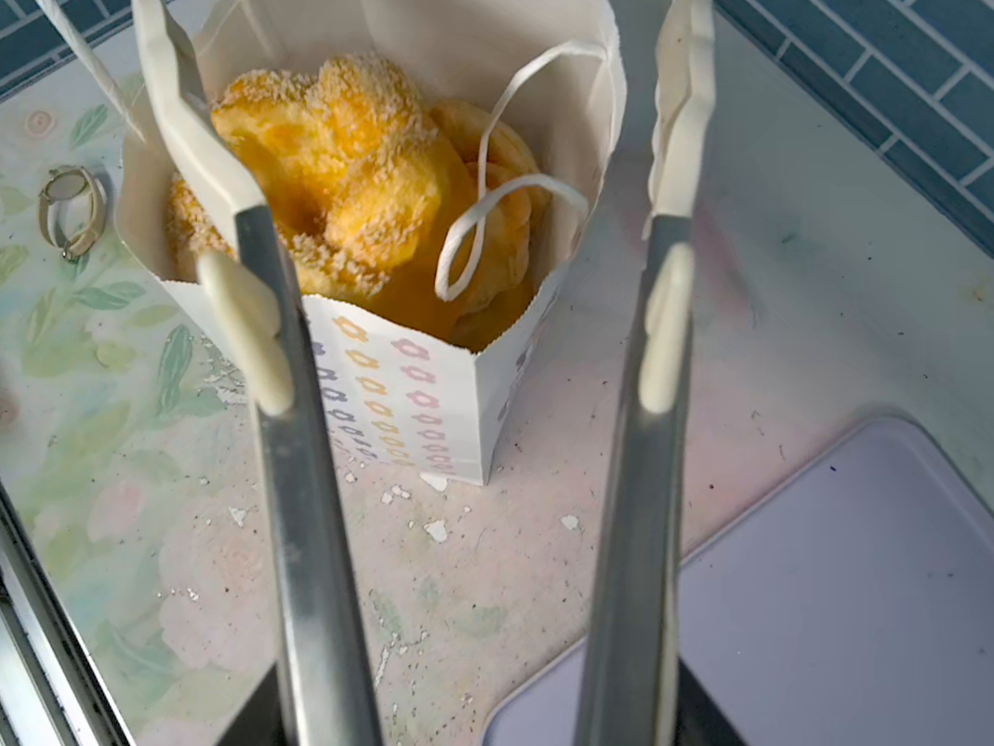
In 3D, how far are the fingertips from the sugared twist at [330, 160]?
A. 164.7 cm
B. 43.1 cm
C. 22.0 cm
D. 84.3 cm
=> C
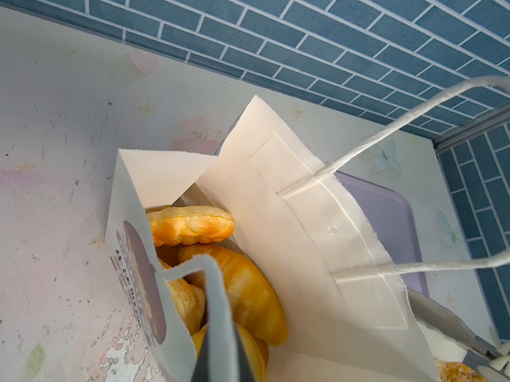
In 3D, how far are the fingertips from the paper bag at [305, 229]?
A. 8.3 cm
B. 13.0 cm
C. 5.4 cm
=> B
